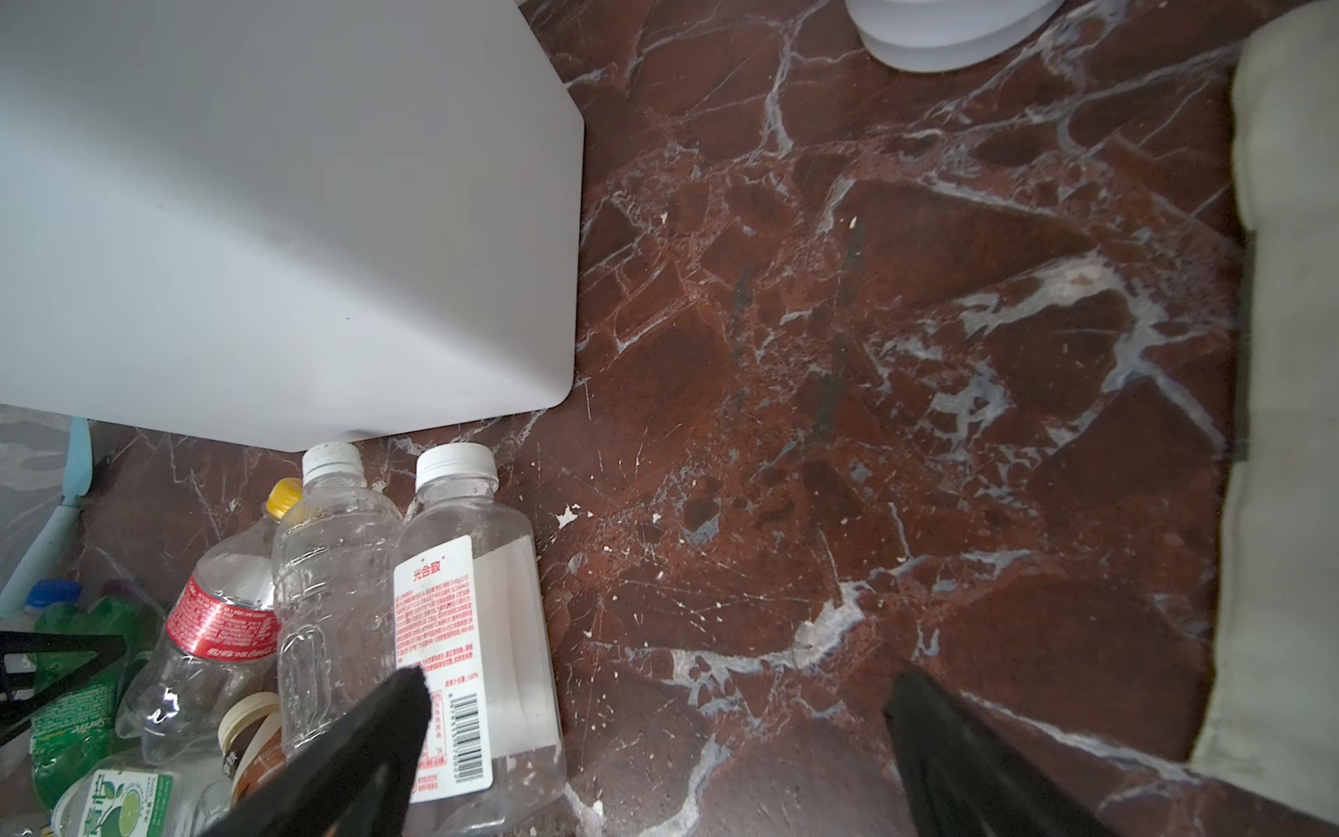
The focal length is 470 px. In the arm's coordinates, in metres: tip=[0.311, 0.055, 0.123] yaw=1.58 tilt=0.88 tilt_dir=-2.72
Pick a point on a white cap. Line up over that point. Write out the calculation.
White cap: at (462, 457)
Going straight down, the gripper lands at: (769, 637)
Gap right in the picture: about -0.142 m
Gap up in the picture: about 0.077 m
Picture right, in the arm's axes = (cos(yaw), sin(yaw)) = (cos(1.58), sin(1.58)) = (-0.009, 1.000)
Picture up, in the arm's axes = (-sin(yaw), cos(yaw)) = (-1.000, -0.009)
Move = gap right * picture right + gap up * picture up = -0.142 * (-0.009, 1.000) + 0.077 * (-1.000, -0.009) = (-0.076, -0.143) m
Target = tip + move = (0.311, 0.055) + (-0.076, -0.143) = (0.235, -0.088) m
Distance to move = sqrt((-0.076)^2 + (-0.143)^2) = 0.162 m
Already lined up (within 0.02 m)? 0.162 >= 0.02, so no
